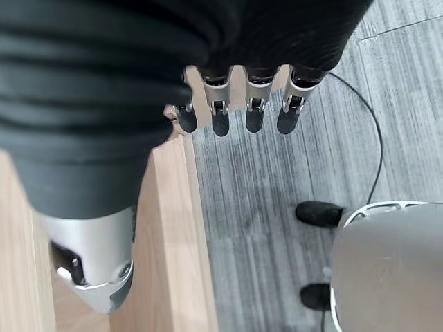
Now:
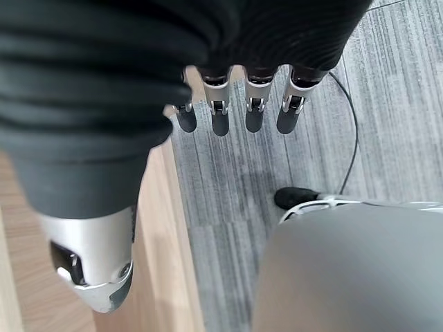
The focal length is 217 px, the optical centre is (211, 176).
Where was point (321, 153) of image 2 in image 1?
[344, 167]
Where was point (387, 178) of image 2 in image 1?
[414, 194]
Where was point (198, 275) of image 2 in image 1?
[216, 289]
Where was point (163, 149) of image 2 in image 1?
[186, 161]
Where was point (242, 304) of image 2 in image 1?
[261, 323]
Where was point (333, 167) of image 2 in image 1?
[358, 181]
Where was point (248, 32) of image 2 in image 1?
on the gripper
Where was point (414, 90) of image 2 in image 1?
[439, 106]
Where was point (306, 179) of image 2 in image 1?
[329, 193]
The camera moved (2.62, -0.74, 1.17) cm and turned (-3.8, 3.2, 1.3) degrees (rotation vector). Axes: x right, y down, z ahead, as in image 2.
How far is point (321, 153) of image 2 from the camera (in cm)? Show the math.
In image 1: (344, 167)
Lens distortion: small
Without the rotation = (344, 167) rotated by (3.8, -3.2, -1.3) degrees = (328, 150)
Parallax in x = 328 - 321 = 7 px, too small to triangulate
Estimated depth ≈ 58.1 cm
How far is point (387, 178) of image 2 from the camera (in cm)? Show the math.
In image 1: (414, 194)
Lens distortion: small
Without the rotation = (414, 194) rotated by (3.8, -3.2, -1.3) degrees = (392, 175)
Parallax in x = 392 - 387 = 5 px, too small to triangulate
Estimated depth ≈ 54.3 cm
